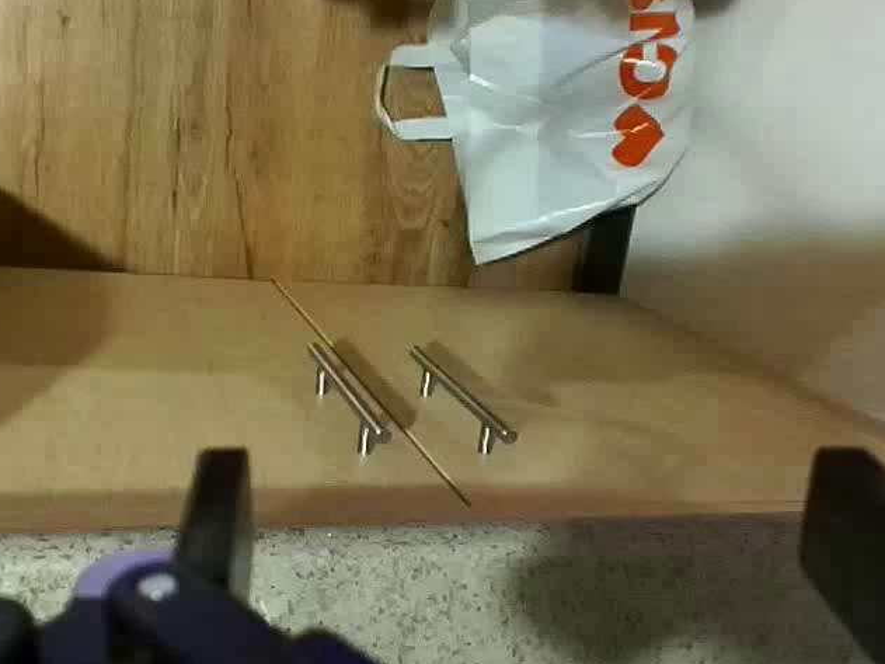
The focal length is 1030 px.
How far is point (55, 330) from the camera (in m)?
0.933
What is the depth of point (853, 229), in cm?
97.3
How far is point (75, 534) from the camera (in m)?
0.483
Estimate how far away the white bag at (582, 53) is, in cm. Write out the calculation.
Real size ≈ 37.1 cm
Opposite edges: (393, 131), (690, 9)
Size in pixels = √((690 - 393)² + (131 - 9)²) = 321 px
Distance from the camera = focal length · real size / size in pixels = 1030 · 37.1 / 321 = 119.0 cm
